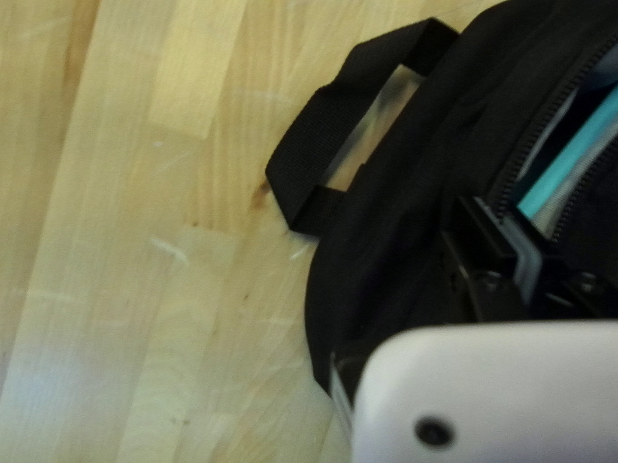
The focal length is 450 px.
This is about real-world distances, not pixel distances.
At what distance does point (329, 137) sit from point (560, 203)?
102 mm

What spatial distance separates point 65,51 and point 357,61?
0.414ft

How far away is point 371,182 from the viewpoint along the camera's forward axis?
217mm

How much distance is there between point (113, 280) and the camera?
0.210m

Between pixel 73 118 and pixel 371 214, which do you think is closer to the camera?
pixel 73 118

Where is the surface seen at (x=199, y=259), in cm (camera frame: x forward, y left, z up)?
(22.1, 5.3, -1.3)

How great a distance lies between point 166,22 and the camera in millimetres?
194

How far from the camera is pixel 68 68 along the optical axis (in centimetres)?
18.6

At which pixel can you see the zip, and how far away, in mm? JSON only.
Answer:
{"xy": [524, 154], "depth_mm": 143}

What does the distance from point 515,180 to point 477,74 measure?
0.091 m

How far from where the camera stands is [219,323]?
23.1 cm

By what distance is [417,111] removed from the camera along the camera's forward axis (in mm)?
214

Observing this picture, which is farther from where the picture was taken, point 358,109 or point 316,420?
point 316,420

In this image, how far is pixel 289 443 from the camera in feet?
0.856

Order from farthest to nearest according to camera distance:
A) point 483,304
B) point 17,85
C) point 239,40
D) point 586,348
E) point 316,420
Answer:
point 316,420, point 239,40, point 17,85, point 483,304, point 586,348

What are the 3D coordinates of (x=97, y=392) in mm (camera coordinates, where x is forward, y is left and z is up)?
(219, 102, -78)

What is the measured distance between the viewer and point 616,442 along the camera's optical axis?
6.4 cm

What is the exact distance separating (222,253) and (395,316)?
0.090 meters
